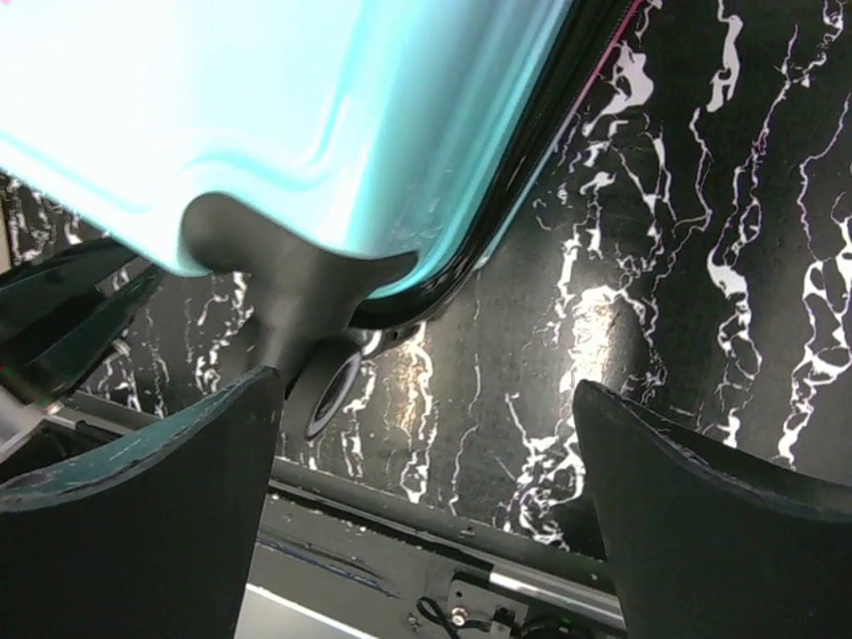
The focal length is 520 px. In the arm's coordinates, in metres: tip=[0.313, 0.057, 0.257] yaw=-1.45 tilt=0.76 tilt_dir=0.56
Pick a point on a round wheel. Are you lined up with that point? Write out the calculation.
Round wheel: pixel (329, 373)
Where the gripper would land if lowered straight down: (558, 290)
Offset right in the image ≈ -0.071 m
Offset up in the image ≈ -0.018 m
Image right, in the arm's axes = (cos(yaw), sin(yaw)) = (cos(-1.45), sin(-1.45)) = (0.121, -0.993)
Image up, in the arm's axes = (-sin(yaw), cos(yaw)) = (0.993, 0.121)
Move = offset right × image right + offset up × image up = -0.071 × (0.121, -0.993) + (-0.018) × (0.993, 0.121) = (-0.026, 0.068) m
Goal = tip + move = (0.313, 0.057) + (-0.026, 0.068) = (0.287, 0.125) m
Length of the move = √((-0.026)² + 0.068²) = 0.073 m
Lined up (within 0.02 m)? 0.073 ≥ 0.02, so no
